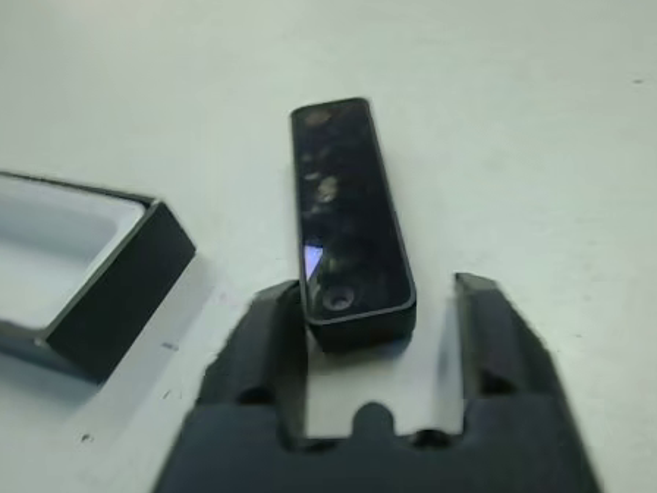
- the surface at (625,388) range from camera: 8.8 centimetres
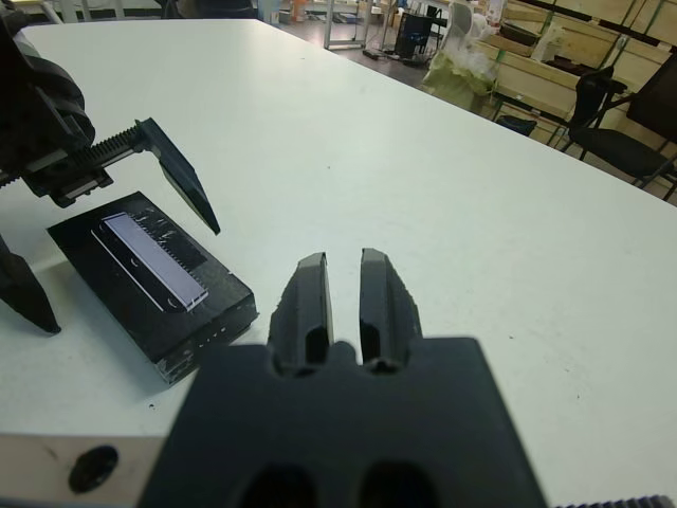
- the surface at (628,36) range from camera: 178.6 centimetres
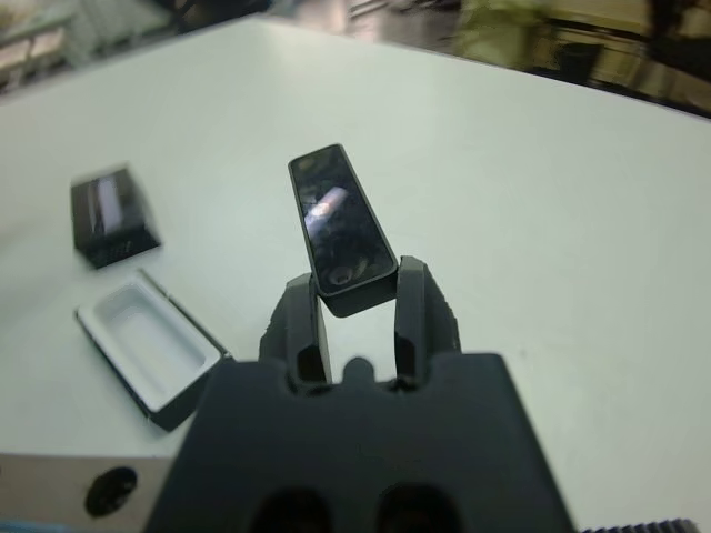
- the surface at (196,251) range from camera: 27.1 centimetres
